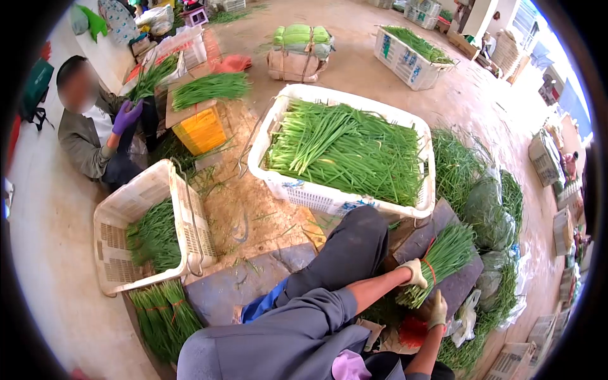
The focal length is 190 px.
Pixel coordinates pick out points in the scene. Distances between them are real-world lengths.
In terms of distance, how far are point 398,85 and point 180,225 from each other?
5.707 ft

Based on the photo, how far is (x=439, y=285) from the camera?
564 mm

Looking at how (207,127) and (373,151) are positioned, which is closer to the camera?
(373,151)

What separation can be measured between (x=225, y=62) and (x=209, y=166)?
83.2 centimetres

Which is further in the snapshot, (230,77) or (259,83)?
(259,83)

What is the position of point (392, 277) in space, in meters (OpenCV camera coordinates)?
(0.244, 0.232, 0.447)

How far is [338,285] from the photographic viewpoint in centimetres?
42.2

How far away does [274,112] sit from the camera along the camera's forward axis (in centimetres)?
73.3

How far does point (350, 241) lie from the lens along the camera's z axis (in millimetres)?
429

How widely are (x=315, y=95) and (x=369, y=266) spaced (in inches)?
28.89

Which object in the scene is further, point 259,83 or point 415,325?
point 259,83

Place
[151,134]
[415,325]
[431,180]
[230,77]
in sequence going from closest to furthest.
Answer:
1. [431,180]
2. [415,325]
3. [230,77]
4. [151,134]

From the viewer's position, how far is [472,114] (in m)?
1.246

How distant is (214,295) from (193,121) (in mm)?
888

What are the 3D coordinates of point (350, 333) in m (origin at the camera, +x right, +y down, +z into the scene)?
(0.082, 0.244, 0.260)

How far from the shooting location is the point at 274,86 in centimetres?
124.6

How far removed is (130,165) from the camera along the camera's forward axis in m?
0.687

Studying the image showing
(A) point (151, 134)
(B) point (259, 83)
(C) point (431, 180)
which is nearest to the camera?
(C) point (431, 180)

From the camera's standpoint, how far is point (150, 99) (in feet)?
2.677

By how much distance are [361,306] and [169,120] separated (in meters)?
1.105

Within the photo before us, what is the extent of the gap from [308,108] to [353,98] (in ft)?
0.702

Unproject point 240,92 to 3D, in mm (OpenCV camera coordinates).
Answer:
(-316, -511, 875)

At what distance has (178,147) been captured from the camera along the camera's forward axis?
1017 millimetres
